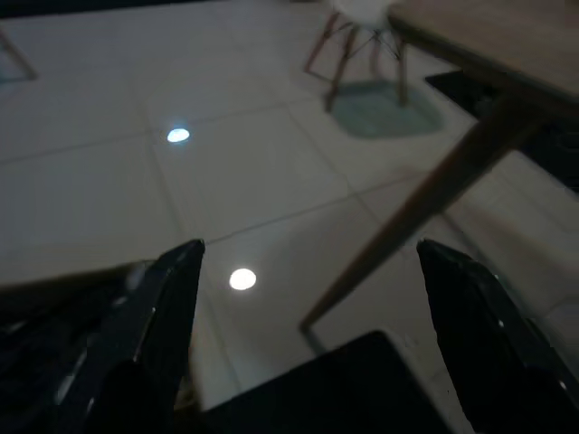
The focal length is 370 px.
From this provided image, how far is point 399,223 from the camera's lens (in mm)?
537

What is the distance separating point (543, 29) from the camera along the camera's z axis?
1.132ft

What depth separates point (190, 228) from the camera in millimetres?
1029

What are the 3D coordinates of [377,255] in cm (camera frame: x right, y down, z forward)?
(13.7, 6.3, 59.2)

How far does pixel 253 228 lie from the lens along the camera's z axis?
105.0 centimetres

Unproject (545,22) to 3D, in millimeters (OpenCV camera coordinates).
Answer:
(248, -190, 360)

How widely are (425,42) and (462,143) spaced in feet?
0.528

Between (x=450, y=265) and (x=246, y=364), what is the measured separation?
31.14 inches

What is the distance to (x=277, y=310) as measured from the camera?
0.892m

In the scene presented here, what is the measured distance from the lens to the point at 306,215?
1.101m

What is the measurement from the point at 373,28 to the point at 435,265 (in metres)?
1.264

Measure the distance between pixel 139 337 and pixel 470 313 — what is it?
6.7 cm

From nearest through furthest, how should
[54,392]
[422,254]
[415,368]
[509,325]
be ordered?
[509,325], [422,254], [54,392], [415,368]

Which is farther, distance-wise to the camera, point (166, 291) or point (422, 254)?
point (422, 254)

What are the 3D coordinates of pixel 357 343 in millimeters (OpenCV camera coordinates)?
(151, 294, 853)

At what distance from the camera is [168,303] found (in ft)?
0.254

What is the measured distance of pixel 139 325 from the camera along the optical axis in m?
0.068

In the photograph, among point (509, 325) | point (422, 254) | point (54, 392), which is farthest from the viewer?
point (54, 392)

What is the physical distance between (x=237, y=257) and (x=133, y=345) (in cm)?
92.5

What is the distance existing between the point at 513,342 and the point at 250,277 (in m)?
0.899

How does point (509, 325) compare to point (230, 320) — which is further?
point (230, 320)

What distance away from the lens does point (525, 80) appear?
0.913ft

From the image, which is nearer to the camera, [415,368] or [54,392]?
[54,392]
